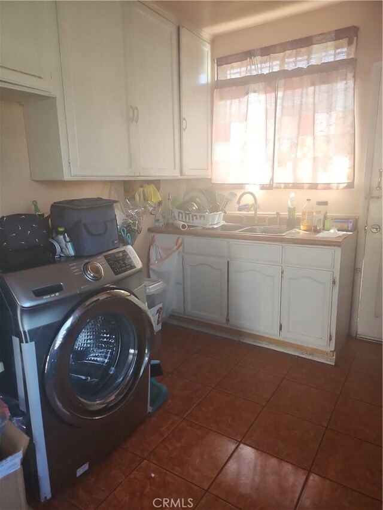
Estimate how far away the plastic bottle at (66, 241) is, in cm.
160.4
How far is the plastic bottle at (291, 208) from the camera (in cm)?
277.0
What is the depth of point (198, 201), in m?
3.04
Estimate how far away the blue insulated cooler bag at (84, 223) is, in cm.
164.6
